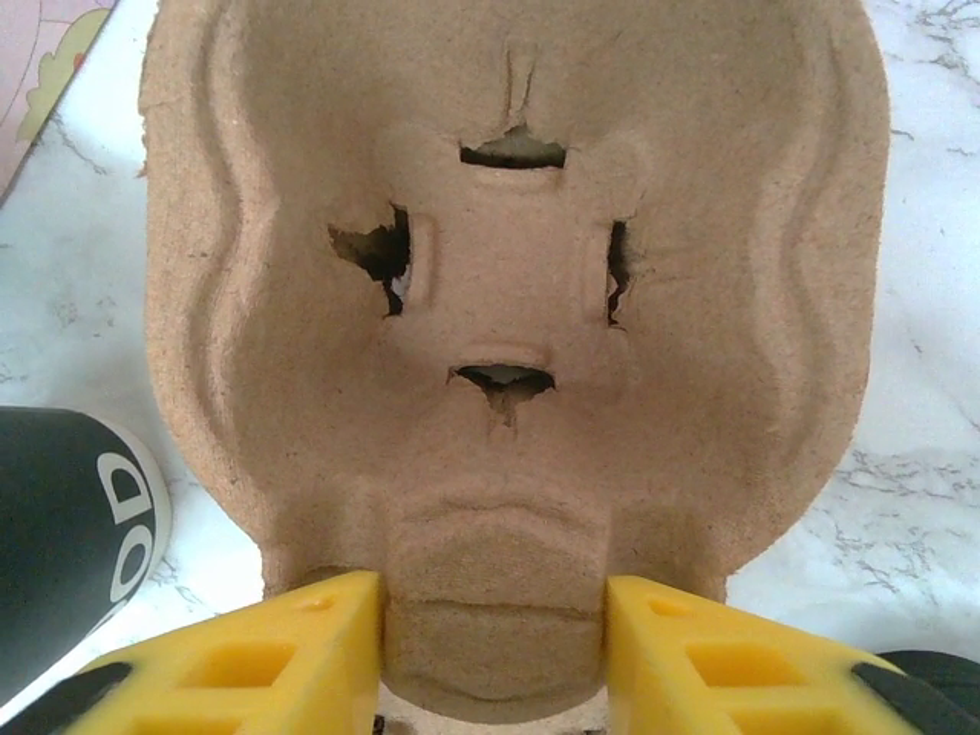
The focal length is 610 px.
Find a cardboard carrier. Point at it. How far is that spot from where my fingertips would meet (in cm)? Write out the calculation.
Where the fingertips would meet: at (492, 601), depth: about 9.3 cm
Cardboard carrier: at (513, 230), depth: about 12.9 cm
Forward = object depth - fingertip depth = 12.9 - 9.3 = 3.6 cm
Right of the fingertips: about 0.5 cm
Down from the fingertips: about -6.6 cm
Distance = sqrt(forward^2 + right^2 + down^2) = sqrt(3.6^2 + 0.5^2 + (-6.6)^2) = 7.5 cm
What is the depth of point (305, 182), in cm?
10.1
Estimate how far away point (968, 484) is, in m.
0.173
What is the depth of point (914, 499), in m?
0.174
